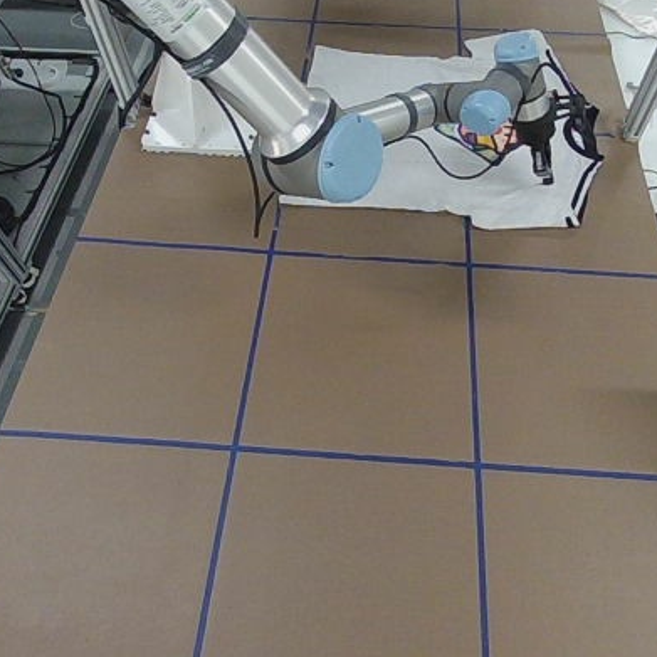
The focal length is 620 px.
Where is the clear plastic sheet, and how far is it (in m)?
(646, 2), 1.960 m
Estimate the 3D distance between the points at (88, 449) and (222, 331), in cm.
29.6
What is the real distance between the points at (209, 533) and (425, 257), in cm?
64.1
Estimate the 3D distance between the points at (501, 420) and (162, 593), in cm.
59.2
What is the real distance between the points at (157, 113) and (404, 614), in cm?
117.0
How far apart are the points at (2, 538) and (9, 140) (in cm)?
197.8
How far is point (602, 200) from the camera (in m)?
1.343
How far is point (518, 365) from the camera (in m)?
1.115
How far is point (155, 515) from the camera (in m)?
0.964
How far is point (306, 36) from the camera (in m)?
1.684
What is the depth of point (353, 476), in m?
0.999
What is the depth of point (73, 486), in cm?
98.6
